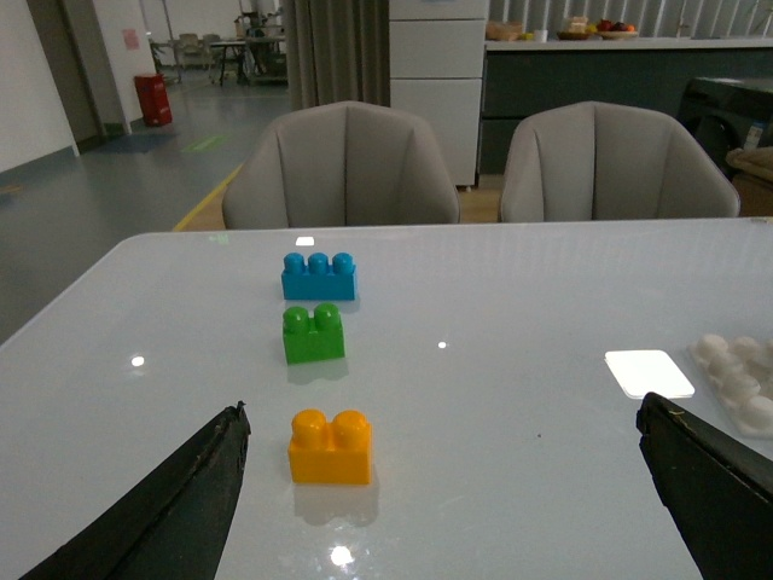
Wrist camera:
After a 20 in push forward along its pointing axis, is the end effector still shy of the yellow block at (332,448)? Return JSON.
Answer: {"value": false}
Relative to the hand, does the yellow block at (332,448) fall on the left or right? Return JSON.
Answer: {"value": "left"}
